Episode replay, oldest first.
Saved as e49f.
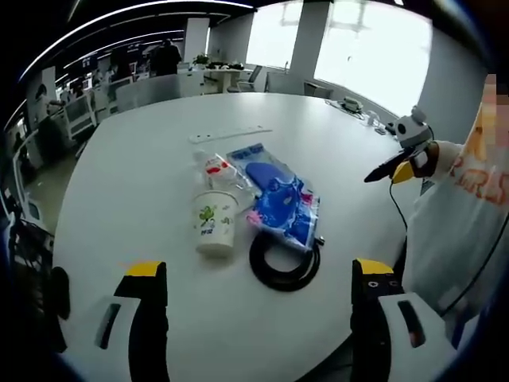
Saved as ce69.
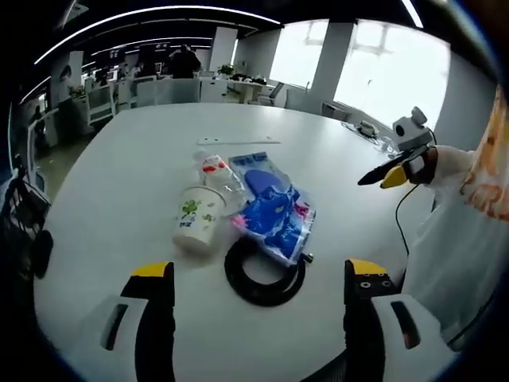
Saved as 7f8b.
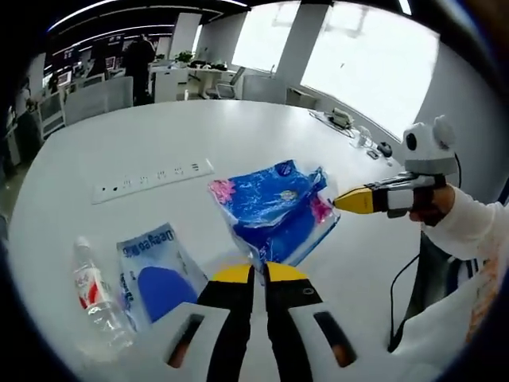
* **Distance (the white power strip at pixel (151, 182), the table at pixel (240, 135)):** 336 mm
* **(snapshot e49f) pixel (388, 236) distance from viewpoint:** 297 mm
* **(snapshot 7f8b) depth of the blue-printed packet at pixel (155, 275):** 171 mm
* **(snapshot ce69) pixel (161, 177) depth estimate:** 323 mm
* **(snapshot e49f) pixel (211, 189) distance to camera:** 329 mm
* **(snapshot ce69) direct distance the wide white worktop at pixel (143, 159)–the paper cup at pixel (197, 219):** 294 mm
